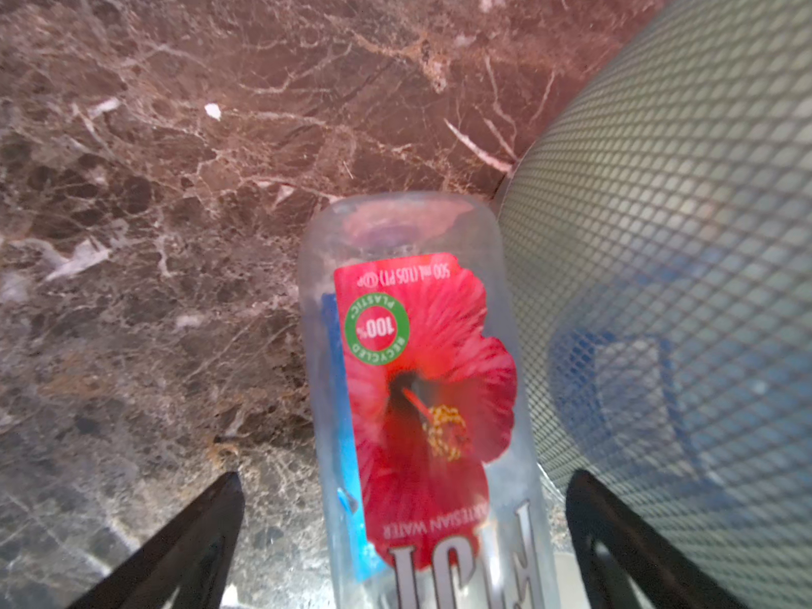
gripper-frame offset to the red flower label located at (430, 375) (metres)? right 0.008 meters / up 0.034 meters / forward 0.005 meters
gripper-frame offset to the red-flower bottle (metres)? right 0.007 meters / up 0.016 meters / back 0.007 meters
